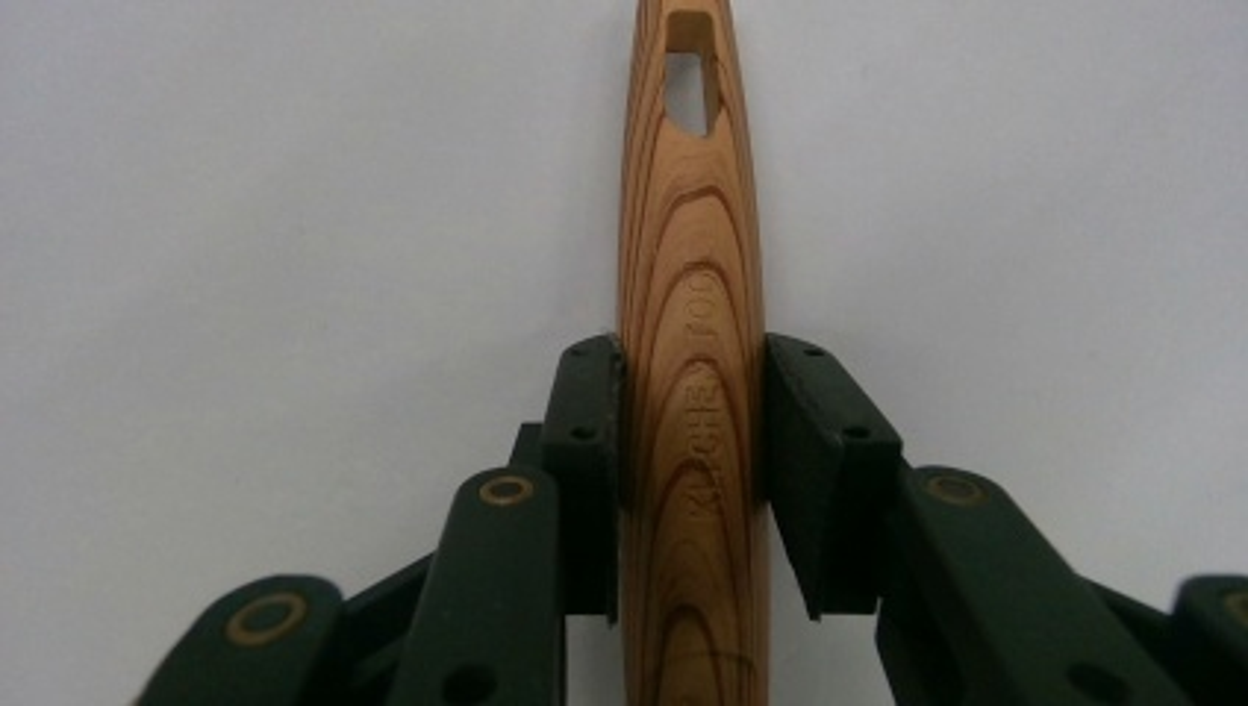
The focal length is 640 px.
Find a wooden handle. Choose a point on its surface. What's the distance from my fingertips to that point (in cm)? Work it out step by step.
Where the fingertips would meet: at (682, 389), depth ≈ 11.2 cm
Wooden handle: at (687, 295), depth ≈ 9.1 cm
Ahead = object depth - fingertip depth = 9.1 - 11.2 = -2.1 cm
Right of the fingertips ≈ -0.1 cm
Down from the fingertips ≈ -1.5 cm
Total distance = √(ahead² + right² + down²) = √((-2.1)² + (-0.1)² + (-1.5)²) = 2.6 cm
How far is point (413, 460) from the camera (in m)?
0.11
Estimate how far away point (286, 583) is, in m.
0.06
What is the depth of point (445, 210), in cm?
11.5
